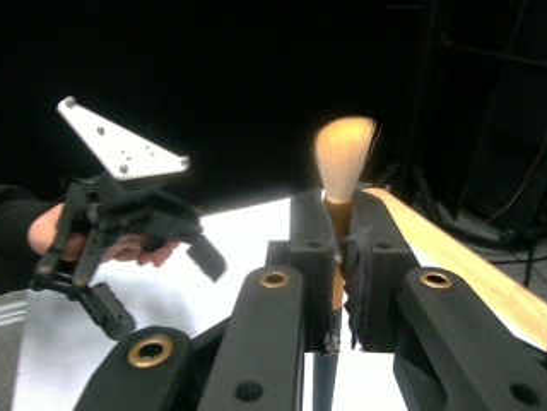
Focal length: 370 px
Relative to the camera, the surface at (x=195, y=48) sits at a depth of 106cm.
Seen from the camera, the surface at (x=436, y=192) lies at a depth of 164cm.
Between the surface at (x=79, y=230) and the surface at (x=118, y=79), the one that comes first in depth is the surface at (x=79, y=230).
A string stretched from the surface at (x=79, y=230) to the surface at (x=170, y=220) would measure 7cm.
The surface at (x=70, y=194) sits 29cm from the camera.
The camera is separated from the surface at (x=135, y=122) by 108cm.
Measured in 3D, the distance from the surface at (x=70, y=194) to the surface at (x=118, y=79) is 82cm.
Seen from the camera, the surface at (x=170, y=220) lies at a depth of 33cm.
